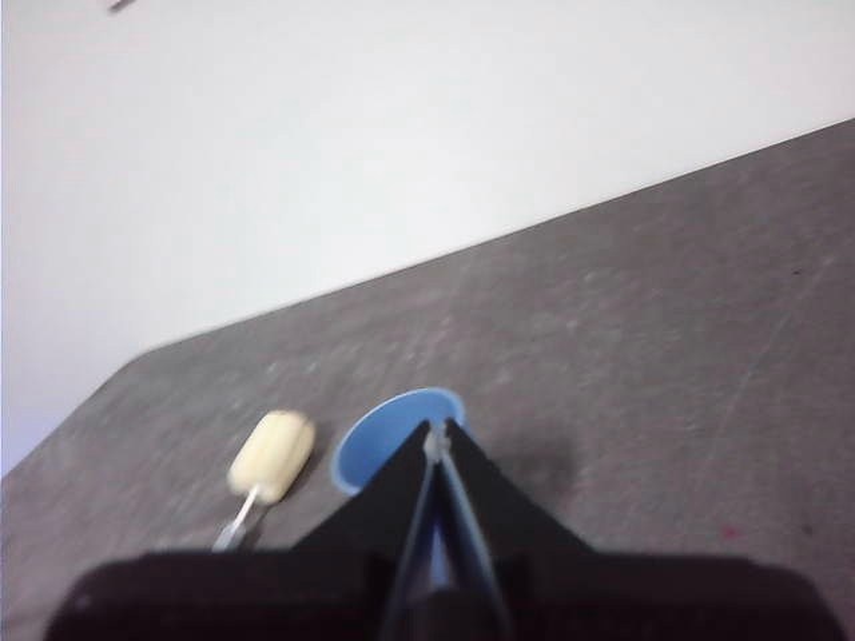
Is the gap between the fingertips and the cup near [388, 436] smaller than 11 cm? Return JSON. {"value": false}
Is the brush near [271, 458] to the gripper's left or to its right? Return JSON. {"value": "left"}
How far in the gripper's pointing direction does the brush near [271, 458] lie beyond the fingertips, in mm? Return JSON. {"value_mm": 318}
